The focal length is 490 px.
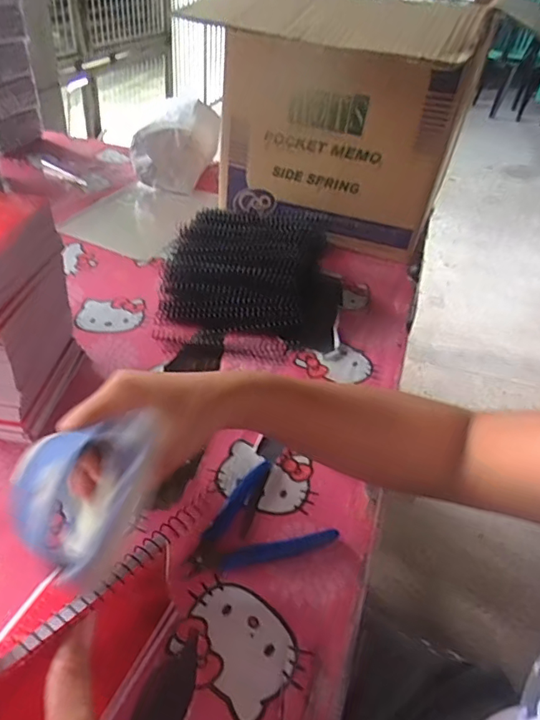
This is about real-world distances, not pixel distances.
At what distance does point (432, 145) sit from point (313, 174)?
15.2cm

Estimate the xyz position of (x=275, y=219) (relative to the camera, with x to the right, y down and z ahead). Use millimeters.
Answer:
(5, -176, 646)

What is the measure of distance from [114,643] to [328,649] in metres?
0.141

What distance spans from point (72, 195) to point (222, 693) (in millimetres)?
827

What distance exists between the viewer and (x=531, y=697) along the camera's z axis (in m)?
0.233

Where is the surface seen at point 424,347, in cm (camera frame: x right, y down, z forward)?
(64.3, -4.3, 217.2)

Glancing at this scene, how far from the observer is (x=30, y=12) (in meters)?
1.894

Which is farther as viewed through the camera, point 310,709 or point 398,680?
point 398,680

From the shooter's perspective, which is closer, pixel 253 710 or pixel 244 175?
pixel 253 710

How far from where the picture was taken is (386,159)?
67.3cm

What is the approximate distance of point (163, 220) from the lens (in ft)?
2.797

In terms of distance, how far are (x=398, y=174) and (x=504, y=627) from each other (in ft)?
3.686

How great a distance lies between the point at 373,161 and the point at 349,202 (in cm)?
6.1

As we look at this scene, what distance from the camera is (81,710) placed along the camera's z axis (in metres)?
0.192

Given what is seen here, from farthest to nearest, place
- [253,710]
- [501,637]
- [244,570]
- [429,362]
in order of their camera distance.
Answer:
[429,362] > [501,637] > [244,570] > [253,710]

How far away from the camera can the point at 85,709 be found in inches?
7.62

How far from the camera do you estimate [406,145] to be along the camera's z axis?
25.52 inches

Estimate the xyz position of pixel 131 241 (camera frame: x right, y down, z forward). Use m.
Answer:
(-0.236, -0.199, 0.832)

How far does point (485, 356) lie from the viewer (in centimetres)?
206.2

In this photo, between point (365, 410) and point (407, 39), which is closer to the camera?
point (365, 410)

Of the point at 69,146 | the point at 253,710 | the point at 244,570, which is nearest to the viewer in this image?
the point at 253,710

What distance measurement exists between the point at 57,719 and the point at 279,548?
0.209 meters

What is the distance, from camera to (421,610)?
1.268 metres
